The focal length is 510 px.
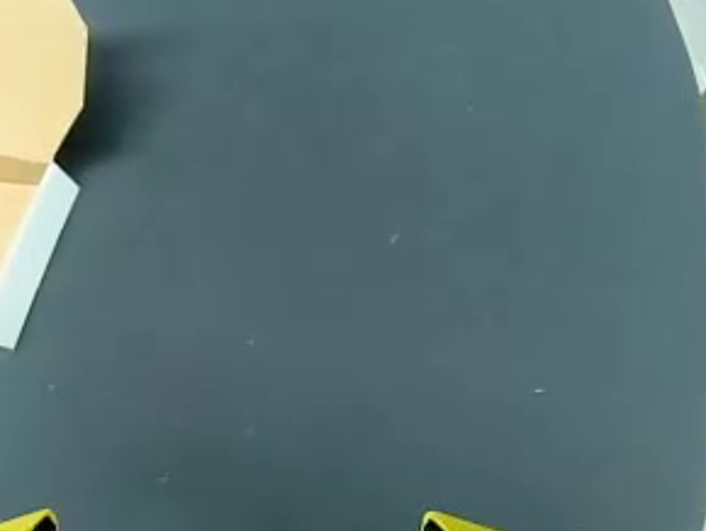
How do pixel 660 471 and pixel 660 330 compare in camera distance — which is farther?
pixel 660 330

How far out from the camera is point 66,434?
29.5cm

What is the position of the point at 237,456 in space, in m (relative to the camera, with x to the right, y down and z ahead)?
(-0.067, 0.115, 0.287)

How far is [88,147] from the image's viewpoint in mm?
382

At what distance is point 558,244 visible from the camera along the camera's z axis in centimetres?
32.7

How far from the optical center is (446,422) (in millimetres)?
290

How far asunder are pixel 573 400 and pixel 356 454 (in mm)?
139

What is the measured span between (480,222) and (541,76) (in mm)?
151

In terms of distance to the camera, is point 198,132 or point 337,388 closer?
point 337,388

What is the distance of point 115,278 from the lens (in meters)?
0.335

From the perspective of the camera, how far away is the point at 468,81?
379mm

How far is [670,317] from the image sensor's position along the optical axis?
0.305 metres

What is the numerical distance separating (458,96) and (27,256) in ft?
1.137

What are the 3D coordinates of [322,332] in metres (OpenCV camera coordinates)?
(-0.018, 0.041, 0.313)

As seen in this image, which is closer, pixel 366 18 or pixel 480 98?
pixel 480 98

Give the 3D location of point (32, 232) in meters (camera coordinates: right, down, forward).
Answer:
(-0.233, -0.030, 0.325)

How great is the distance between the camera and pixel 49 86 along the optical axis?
312mm

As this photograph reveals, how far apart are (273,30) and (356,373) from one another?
299 mm

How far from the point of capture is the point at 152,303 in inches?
12.84

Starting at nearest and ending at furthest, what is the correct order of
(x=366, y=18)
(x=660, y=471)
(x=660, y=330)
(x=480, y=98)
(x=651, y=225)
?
(x=660, y=471)
(x=660, y=330)
(x=651, y=225)
(x=480, y=98)
(x=366, y=18)

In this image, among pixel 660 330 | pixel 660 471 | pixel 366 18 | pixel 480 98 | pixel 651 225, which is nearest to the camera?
pixel 660 471

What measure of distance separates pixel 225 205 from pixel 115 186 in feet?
0.316

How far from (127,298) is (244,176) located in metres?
0.120
